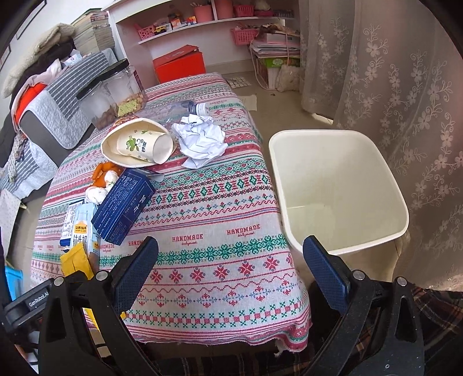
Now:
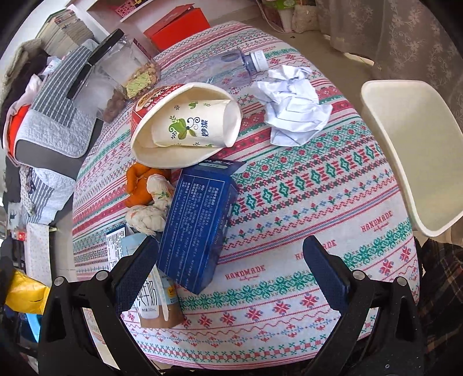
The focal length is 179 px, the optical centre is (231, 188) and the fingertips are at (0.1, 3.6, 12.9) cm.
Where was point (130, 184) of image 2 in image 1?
[95, 174]
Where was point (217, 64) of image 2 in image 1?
[177, 108]
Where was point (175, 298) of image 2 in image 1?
[97, 251]
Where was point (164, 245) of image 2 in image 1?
[99, 214]
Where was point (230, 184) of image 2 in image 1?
[146, 184]
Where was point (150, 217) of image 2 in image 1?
[99, 193]
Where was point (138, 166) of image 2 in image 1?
[106, 164]
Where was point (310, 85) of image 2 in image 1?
[220, 130]
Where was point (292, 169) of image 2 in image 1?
[191, 185]
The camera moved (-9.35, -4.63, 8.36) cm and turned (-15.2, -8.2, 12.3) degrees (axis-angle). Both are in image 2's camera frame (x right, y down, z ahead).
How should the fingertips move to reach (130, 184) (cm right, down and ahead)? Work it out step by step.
In image 1: (95, 174)
Lens distortion: too large to triangulate
Estimated depth: about 22.1 cm
Right of the camera: about -14.2 cm
Down from the camera: about -0.7 cm
From the fingertips = (right, down, depth) - fingertips = (-14.2, -0.7, 22.1) - (0.1, 3.6, 12.9) = (-14.3, -4.3, 9.2) cm
Is that point where the fingertips would close? no
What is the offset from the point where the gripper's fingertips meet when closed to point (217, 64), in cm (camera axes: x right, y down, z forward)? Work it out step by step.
In image 1: (177, 108)
Lens distortion: too large to triangulate
Estimated depth: about 21.8 cm
Right of the camera: about -2.2 cm
Down from the camera: about -18.5 cm
From the fingertips = (right, down, depth) - fingertips = (-2.2, -18.5, 21.8) - (0.1, 3.6, 12.9) = (-2.3, -22.1, 8.9) cm
Is that point where the fingertips would close? no
